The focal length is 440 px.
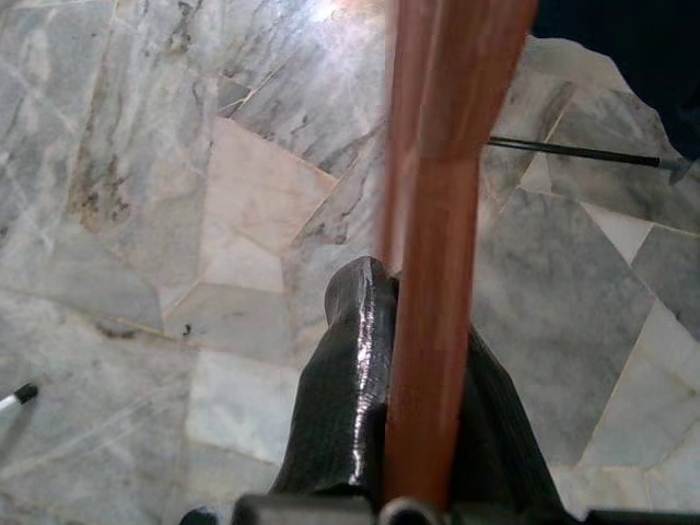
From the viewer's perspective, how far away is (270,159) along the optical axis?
0.921 m

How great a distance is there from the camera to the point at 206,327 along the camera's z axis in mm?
797

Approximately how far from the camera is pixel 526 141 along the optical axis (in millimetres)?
888

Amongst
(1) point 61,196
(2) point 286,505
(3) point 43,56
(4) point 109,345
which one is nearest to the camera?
(2) point 286,505

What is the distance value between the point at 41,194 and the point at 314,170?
0.577m

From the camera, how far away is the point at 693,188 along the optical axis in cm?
84.4

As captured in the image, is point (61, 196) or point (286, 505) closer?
point (286, 505)

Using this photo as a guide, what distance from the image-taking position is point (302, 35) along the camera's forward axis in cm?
105.7

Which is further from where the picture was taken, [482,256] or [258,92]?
[258,92]

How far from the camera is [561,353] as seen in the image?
0.744 metres

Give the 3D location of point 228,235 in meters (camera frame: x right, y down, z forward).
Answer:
(-0.234, -0.044, 0.861)

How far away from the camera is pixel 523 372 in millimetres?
736

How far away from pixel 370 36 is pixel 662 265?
2.556ft

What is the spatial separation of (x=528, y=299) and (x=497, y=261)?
0.278 ft

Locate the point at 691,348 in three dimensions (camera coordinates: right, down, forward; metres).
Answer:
(0.572, 0.150, 0.739)

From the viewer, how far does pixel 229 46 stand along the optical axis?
106.0 cm

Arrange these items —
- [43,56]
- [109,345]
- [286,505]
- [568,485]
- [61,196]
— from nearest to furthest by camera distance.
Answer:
1. [286,505]
2. [568,485]
3. [109,345]
4. [61,196]
5. [43,56]

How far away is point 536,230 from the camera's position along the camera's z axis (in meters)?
0.825

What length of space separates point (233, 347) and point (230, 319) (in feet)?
0.164

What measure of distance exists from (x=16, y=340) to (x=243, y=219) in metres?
0.466

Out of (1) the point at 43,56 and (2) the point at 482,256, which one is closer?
(2) the point at 482,256

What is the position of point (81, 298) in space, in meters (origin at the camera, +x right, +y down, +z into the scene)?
(-0.504, 0.074, 0.836)

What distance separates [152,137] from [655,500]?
1.130 m
